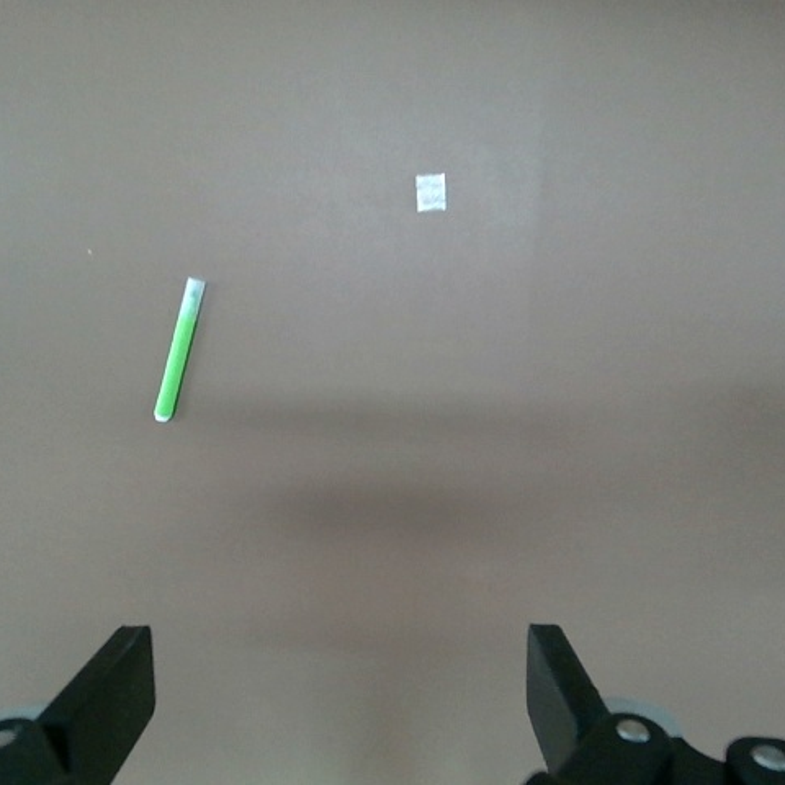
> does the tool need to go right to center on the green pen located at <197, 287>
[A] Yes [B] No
B
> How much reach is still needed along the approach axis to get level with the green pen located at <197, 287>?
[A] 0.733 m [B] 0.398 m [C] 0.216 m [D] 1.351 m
B
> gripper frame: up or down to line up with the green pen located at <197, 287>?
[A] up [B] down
A
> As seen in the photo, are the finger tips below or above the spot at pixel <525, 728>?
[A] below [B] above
B
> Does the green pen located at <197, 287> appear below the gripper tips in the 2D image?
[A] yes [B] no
B
